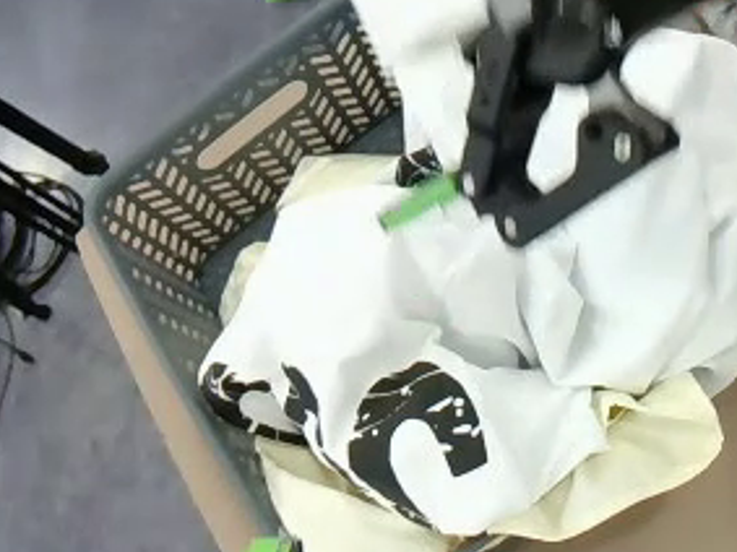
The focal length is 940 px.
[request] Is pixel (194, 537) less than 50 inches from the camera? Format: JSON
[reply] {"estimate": false}
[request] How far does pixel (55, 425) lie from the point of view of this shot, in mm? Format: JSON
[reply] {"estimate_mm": 1709}
